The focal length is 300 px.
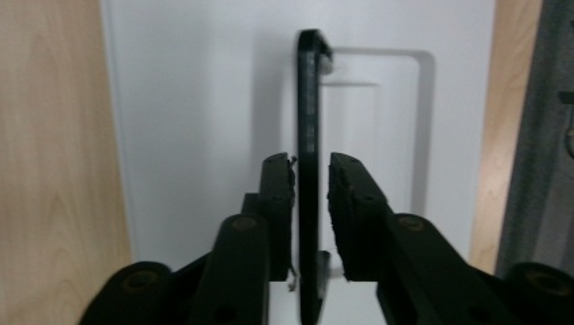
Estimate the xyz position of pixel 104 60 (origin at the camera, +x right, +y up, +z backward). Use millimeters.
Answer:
(-147, 82, -236)

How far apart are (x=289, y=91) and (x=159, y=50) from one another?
0.377 ft

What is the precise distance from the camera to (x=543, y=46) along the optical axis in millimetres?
1004

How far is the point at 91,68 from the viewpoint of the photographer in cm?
23.5

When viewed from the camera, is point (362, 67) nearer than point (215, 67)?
No

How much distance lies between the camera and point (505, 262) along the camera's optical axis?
3.827ft

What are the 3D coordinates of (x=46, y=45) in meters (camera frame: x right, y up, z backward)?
(-0.186, 0.090, -0.226)

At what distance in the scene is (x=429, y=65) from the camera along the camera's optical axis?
0.30m

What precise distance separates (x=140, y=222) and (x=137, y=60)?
14.1cm

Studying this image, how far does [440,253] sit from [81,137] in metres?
0.27

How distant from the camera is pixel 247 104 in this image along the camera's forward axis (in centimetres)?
26.5

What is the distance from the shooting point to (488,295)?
0.05 meters

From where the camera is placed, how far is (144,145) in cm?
25.3

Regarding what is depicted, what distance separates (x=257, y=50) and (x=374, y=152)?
15.1 centimetres

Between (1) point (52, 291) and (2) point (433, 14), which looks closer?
(1) point (52, 291)

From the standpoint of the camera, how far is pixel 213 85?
0.26 meters

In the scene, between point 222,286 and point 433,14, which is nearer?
point 222,286

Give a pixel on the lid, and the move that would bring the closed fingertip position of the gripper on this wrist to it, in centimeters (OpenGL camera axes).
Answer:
[205,102], offset (-8.0, 5.9, -14.5)
